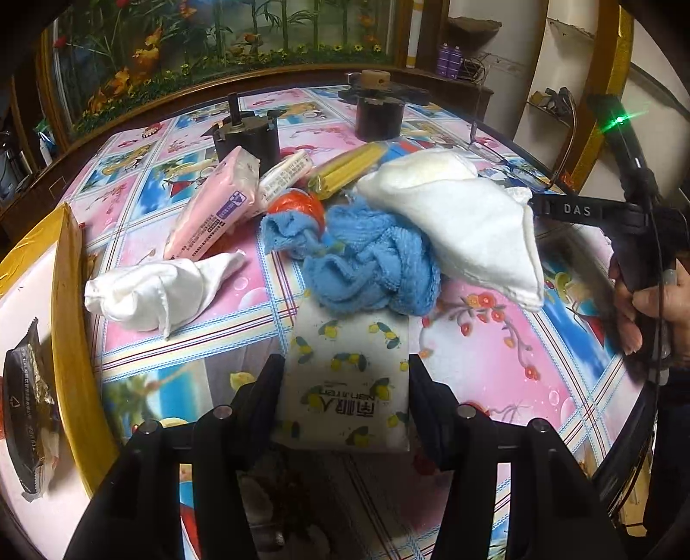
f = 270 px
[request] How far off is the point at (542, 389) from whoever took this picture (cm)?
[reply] 12.2
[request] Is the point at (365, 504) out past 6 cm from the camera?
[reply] Yep.
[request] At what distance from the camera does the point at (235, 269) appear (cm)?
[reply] 15.6
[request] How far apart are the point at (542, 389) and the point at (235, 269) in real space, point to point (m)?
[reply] 0.207
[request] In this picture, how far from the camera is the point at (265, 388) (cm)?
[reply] 9.0
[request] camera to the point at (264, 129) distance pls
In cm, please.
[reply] 18.2
